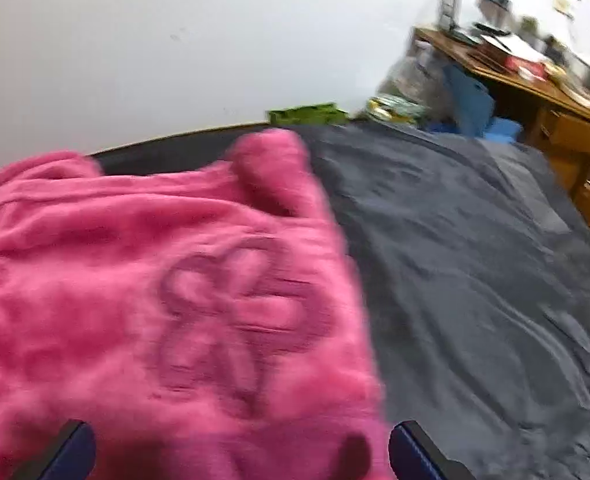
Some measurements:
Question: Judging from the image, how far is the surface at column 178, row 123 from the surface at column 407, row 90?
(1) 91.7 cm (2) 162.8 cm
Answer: 1

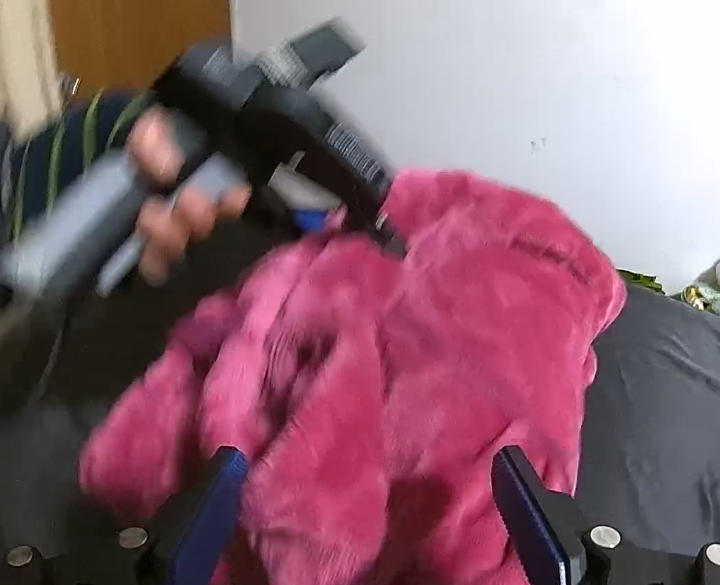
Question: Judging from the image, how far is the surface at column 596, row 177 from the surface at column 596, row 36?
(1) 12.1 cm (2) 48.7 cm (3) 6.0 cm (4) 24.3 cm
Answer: 2

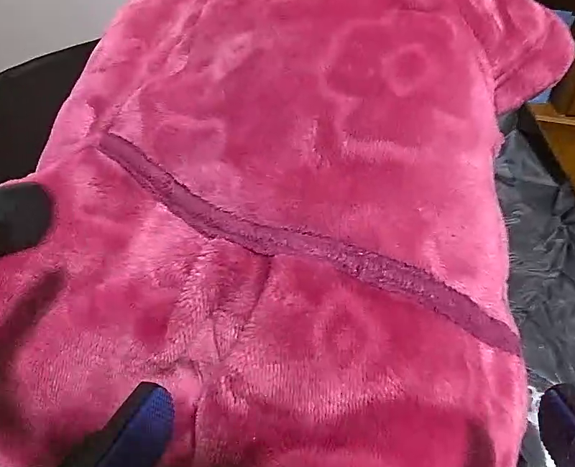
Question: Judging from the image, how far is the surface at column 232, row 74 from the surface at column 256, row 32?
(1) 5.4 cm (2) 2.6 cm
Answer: 2

